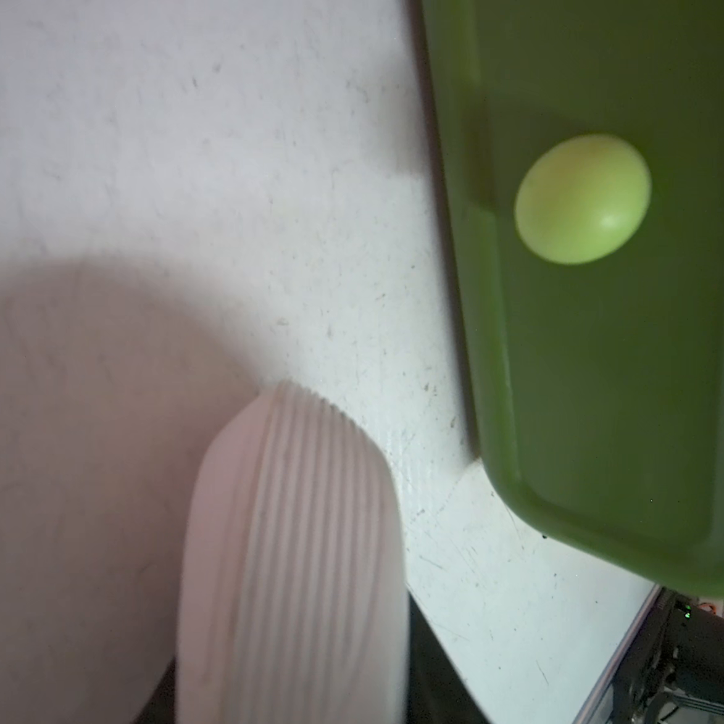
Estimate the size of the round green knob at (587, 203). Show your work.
Physical size ≈ 2.3 cm
Opposite edges: (540, 157), (625, 241)
Size in the image = √((625 − 540)² + (241 − 157)²) = 120 px
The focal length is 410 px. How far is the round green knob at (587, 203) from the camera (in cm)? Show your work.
Distance = focal length × physical size ÷ size in the image = 410 × 2.3 ÷ 120 = 7.9 cm
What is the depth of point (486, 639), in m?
0.17
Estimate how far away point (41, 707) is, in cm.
7.6
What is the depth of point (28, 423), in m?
0.07
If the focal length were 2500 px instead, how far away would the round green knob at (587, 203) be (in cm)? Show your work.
Distance = focal length × physical size ÷ size in the image = 2500 × 2.3 ÷ 120 = 47.9 cm
